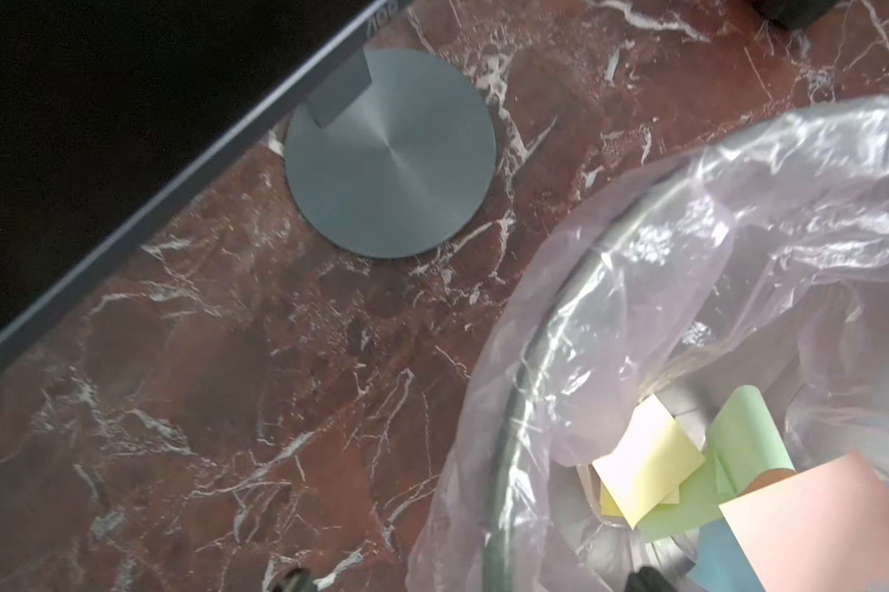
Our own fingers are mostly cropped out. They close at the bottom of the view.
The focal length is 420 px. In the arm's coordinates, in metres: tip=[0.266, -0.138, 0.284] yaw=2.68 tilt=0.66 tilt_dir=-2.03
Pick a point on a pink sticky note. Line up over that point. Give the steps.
Pink sticky note: at (825, 533)
Where the gripper would land: (471, 578)
Offset right in the picture ~ 0.174 m
Offset up in the picture ~ -0.014 m (measured in the arm's xy plane; from this camera angle, the point appears above the landing spot)
Picture right, in the arm's axes = (cos(yaw), sin(yaw)) = (cos(2.68), sin(2.68)) = (-0.895, 0.445)
Picture up, in the arm's axes = (-sin(yaw), cos(yaw)) = (-0.445, -0.895)
Move = offset right * picture right + offset up * picture up = 0.174 * (-0.895, 0.445) + (-0.014) * (-0.445, -0.895) = (-0.149, 0.090) m
Target = tip + move = (0.266, -0.138) + (-0.149, 0.090) = (0.117, -0.048) m
Length of the move = sqrt((-0.149)**2 + 0.090**2) = 0.174 m
Lined up before moving (within 0.02 m)? 0.174 >= 0.02, so no
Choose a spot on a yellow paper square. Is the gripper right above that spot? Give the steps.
Yellow paper square: at (654, 458)
Where the gripper would land: (471, 578)
Offset right in the picture ~ 0.123 m
Offset up in the picture ~ 0.016 m
Picture right, in the arm's axes = (cos(yaw), sin(yaw)) = (cos(2.68), sin(2.68)) = (-0.895, 0.445)
Picture up, in the arm's axes = (-sin(yaw), cos(yaw)) = (-0.445, -0.895)
Move = offset right * picture right + offset up * picture up = 0.123 * (-0.895, 0.445) + 0.016 * (-0.445, -0.895) = (-0.117, 0.040) m
Target = tip + move = (0.266, -0.138) + (-0.117, 0.040) = (0.149, -0.098) m
Length of the move = sqrt((-0.117)**2 + 0.040**2) = 0.124 m
Lined up (within 0.02 m)? 0.124 >= 0.02, so no
